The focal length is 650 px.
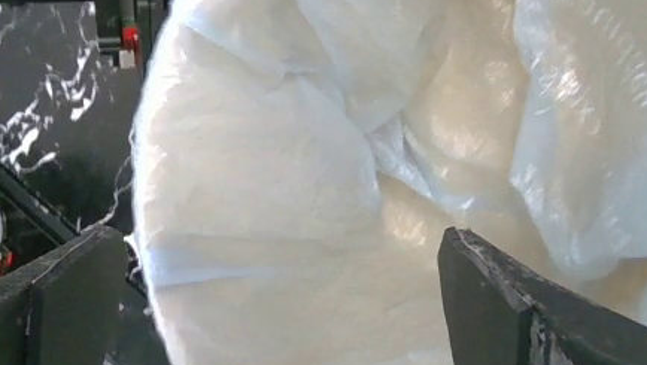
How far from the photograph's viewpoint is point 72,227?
1.673ft

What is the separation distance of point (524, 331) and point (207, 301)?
0.137 metres

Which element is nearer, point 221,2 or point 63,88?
point 221,2

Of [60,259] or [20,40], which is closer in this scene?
[60,259]

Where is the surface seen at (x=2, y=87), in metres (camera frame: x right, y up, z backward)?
(-0.264, 0.078, -0.521)

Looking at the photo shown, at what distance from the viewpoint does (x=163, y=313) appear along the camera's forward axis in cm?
20.3

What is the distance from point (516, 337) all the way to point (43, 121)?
1.604 feet

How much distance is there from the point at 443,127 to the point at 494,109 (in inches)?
1.05

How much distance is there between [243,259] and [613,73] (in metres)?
0.154

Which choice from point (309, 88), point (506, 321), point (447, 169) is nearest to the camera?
point (506, 321)

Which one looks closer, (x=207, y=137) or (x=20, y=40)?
(x=207, y=137)

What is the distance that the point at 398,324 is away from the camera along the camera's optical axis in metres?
0.285

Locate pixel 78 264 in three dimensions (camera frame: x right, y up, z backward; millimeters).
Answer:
(-47, -16, -122)

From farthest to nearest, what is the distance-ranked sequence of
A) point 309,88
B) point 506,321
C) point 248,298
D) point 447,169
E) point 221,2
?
point 447,169 > point 309,88 > point 248,298 > point 221,2 > point 506,321

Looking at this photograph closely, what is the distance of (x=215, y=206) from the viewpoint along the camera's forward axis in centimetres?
21.9

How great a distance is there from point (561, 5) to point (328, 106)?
9.9 centimetres

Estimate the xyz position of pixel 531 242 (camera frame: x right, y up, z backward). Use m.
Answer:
(0.102, -0.029, -0.319)

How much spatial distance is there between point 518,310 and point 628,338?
0.057 feet

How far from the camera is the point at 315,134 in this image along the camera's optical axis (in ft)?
0.864

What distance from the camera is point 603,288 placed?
283 mm

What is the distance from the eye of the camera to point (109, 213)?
0.498 metres

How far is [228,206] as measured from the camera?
8.81 inches

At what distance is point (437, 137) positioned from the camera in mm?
333
